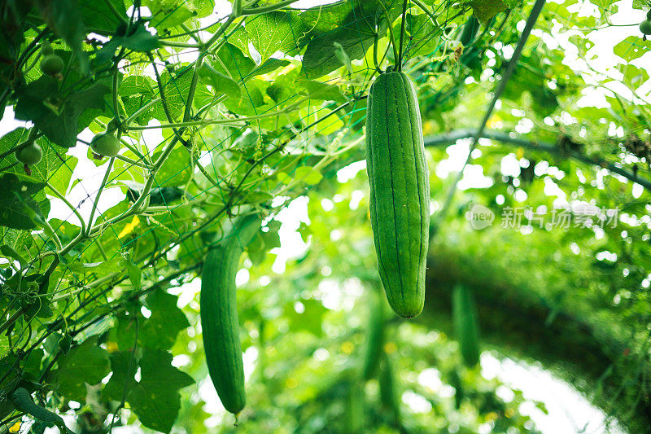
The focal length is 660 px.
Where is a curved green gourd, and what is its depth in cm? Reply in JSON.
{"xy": [398, 190], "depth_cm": 82.2}
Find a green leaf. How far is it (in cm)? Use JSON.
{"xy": [273, 33], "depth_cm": 93.2}
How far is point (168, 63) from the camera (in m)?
0.925
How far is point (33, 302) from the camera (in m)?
0.927
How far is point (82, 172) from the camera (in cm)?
102.4
